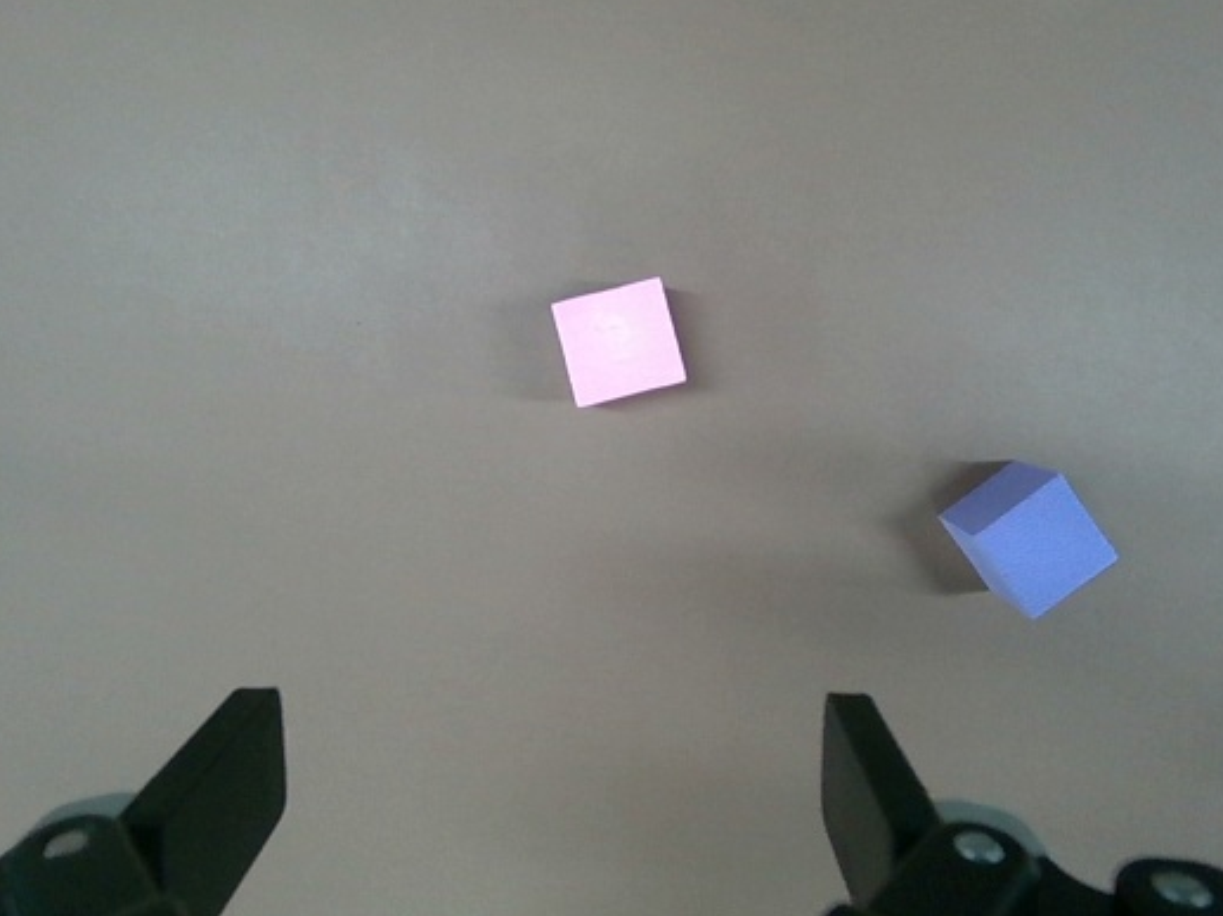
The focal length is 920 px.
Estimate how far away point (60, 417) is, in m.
0.577
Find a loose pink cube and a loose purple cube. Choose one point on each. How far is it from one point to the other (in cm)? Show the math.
Loose pink cube: pixel (620, 344), depth ≈ 51.3 cm
Loose purple cube: pixel (1027, 538), depth ≈ 51.7 cm
Gap in the image plane ≈ 25.5 cm
Depth gap = 51.7 − 51.3 = 0.4 cm
Total distance = √(gap in the image plane² + depth gap²) = √(25.5² + 0.4²) = 25.5 cm
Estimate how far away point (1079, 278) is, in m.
0.569
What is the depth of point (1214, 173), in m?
0.565
